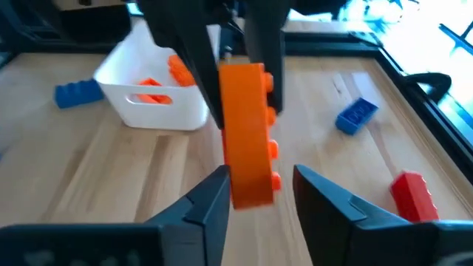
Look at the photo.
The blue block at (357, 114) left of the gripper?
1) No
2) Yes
1)

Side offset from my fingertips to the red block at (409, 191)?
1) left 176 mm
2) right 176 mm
2)

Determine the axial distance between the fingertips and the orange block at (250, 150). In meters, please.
0.006 m.

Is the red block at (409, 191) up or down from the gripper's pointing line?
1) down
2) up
1)

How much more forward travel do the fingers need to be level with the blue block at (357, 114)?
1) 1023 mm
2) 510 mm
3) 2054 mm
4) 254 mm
4)

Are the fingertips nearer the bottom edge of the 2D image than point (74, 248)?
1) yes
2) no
2)

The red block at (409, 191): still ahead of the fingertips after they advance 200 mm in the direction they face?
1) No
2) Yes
1)

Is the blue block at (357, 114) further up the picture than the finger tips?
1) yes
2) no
1)

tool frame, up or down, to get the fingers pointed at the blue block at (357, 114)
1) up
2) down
2)

